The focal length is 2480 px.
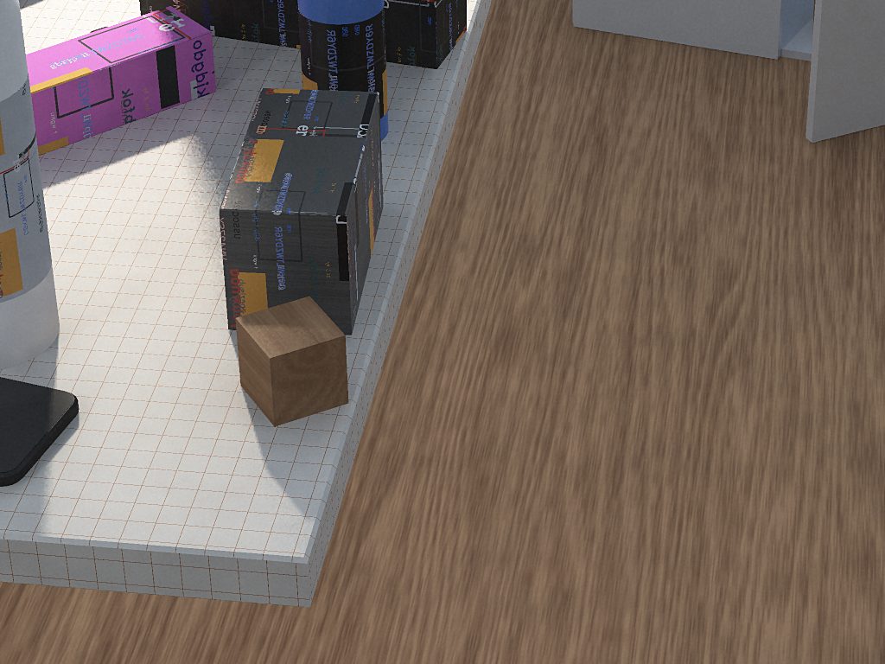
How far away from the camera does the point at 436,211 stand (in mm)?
2857

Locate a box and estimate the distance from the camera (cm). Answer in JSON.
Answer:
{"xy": [303, 203], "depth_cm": 126.5}

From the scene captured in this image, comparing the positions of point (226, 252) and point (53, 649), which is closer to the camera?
point (226, 252)

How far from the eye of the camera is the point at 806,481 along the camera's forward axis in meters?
2.418

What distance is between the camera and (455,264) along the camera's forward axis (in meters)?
2.760

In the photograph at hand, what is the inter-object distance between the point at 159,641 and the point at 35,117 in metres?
0.889

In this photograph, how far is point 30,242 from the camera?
4.114ft

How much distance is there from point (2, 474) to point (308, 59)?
0.360 metres

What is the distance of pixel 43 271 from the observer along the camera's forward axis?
50.08 inches

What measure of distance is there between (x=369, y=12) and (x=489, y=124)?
1.615 meters

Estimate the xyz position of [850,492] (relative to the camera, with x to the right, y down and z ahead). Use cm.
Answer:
(39.5, 15.5, 240.2)

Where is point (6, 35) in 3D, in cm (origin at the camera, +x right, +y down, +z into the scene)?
(-20.9, -14.2, 119.2)

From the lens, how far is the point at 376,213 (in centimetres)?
137.5

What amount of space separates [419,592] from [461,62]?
0.839 meters

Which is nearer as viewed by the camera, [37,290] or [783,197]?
[37,290]

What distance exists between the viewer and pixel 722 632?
2.234 m

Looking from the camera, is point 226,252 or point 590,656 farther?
point 590,656

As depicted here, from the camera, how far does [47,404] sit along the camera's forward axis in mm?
1236
